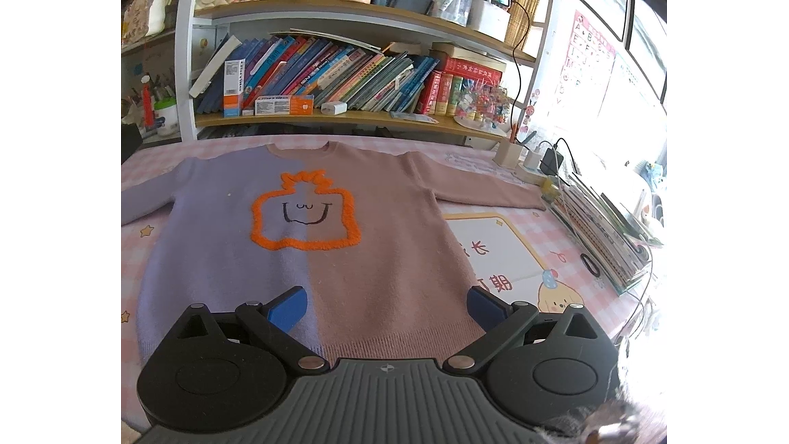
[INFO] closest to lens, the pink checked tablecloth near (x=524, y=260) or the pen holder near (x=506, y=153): The pink checked tablecloth.
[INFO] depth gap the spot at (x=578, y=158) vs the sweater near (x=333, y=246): 716 millimeters.
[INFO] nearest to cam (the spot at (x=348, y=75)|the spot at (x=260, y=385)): The spot at (x=260, y=385).
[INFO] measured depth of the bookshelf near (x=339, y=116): 570 millimeters.
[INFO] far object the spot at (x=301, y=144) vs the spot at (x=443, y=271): The spot at (x=301, y=144).
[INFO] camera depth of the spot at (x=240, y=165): 379 millimeters.
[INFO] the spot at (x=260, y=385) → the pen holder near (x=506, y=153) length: 681 millimeters.
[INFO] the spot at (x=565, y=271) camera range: 329 millimeters.
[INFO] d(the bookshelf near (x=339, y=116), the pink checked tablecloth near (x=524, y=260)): 506 millimeters.
